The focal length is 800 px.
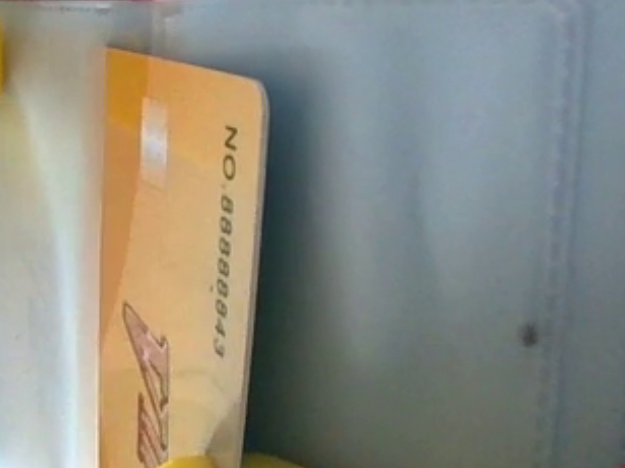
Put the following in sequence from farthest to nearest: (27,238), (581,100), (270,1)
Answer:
(27,238) → (270,1) → (581,100)

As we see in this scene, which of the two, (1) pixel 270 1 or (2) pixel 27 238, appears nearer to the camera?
(1) pixel 270 1

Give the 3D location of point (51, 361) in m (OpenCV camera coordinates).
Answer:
(-0.045, 0.022, 0.134)

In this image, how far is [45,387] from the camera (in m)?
0.137

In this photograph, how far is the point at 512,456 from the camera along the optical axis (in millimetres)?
76

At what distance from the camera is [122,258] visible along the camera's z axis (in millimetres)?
109

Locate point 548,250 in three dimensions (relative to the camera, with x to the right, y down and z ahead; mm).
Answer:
(20, 1, 71)

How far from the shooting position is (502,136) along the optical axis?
0.236 ft

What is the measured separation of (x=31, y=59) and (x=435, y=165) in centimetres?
8.1

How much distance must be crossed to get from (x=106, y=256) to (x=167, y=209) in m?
0.021

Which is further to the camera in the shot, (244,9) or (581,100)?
(244,9)

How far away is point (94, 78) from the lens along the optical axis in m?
0.115

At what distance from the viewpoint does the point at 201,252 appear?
0.300ft

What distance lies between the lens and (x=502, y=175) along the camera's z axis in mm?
72

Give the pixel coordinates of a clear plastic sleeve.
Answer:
(29, 325)

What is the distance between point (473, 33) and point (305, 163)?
24mm

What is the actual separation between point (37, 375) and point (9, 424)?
0.73 inches

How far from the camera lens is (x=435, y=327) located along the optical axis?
7.9 centimetres
